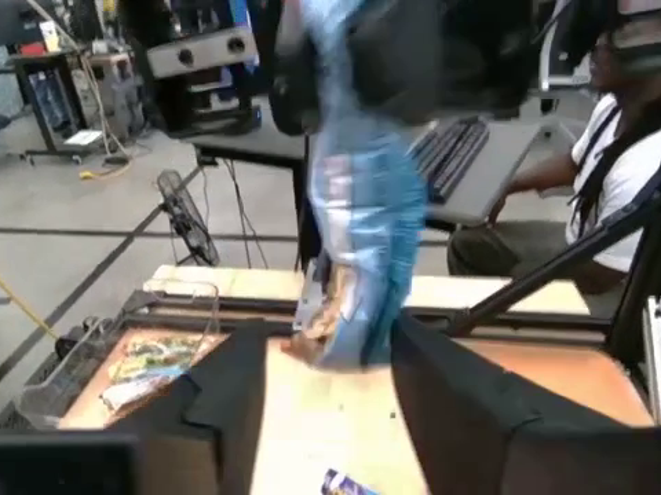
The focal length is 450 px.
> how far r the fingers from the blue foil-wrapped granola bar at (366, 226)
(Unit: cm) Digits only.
2.9
